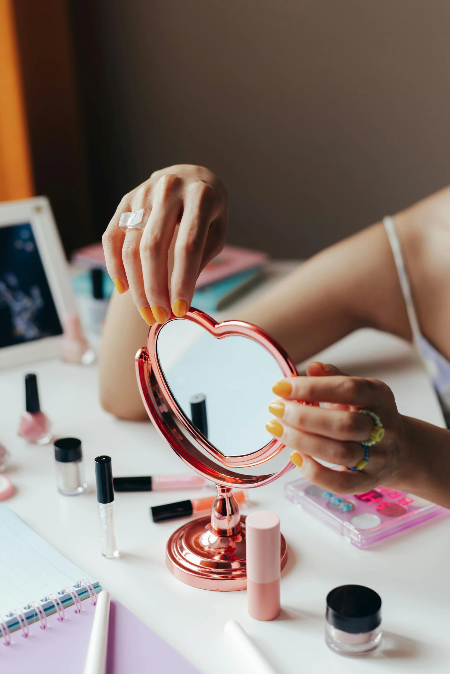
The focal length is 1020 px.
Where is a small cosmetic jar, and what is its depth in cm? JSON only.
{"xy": [353, 621], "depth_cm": 61.9}
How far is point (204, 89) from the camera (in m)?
1.56
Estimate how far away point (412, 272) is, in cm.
99.0
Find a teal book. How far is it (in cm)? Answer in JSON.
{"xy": [226, 290], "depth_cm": 125.2}
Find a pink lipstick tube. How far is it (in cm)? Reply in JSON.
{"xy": [263, 565], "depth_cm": 65.1}
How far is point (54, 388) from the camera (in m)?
1.02
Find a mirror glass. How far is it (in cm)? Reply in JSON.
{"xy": [220, 384], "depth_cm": 76.6}
